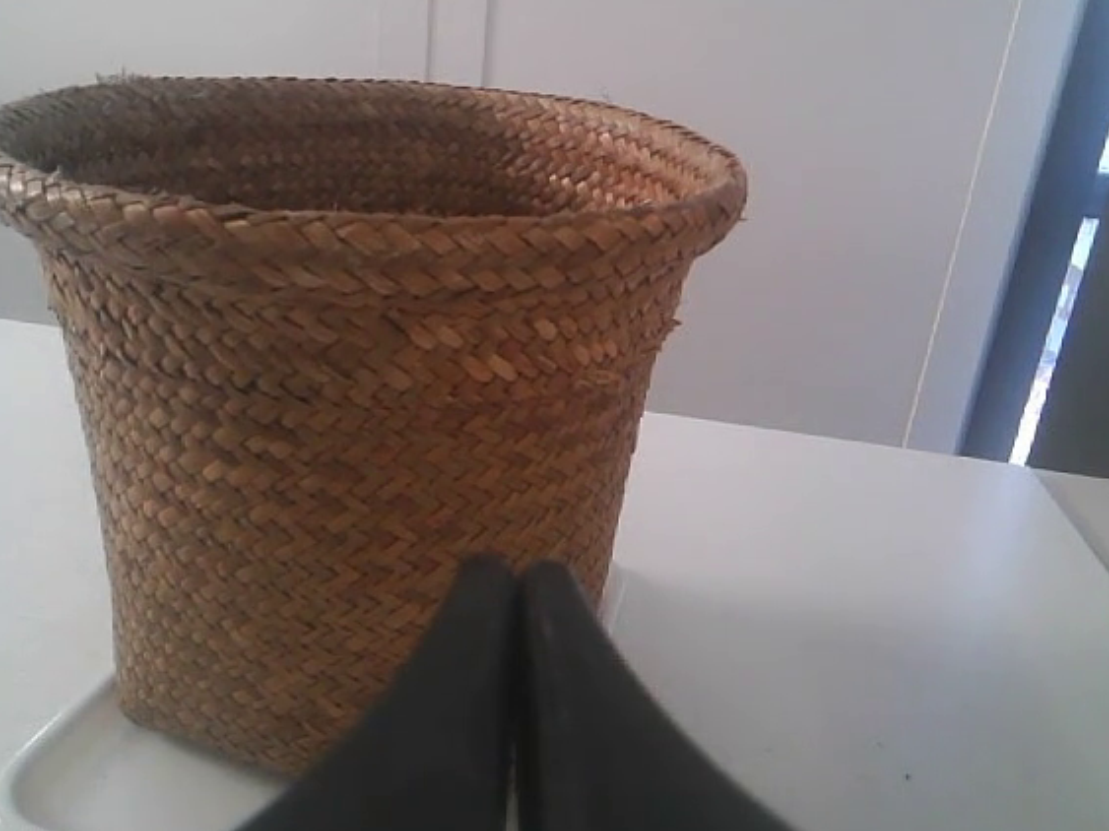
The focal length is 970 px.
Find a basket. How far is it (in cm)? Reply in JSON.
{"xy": [367, 314], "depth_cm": 24.6}
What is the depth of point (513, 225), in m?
0.233
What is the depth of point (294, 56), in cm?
100.8
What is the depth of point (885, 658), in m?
0.462
